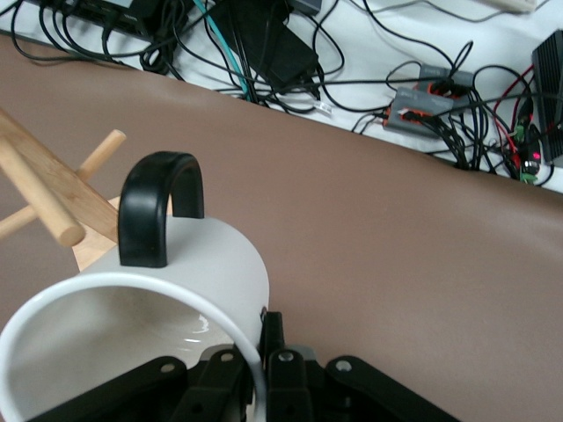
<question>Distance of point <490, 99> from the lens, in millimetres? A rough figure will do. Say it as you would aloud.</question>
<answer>Five hundred seventy millimetres</answer>
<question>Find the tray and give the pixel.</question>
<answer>Not in this picture</answer>
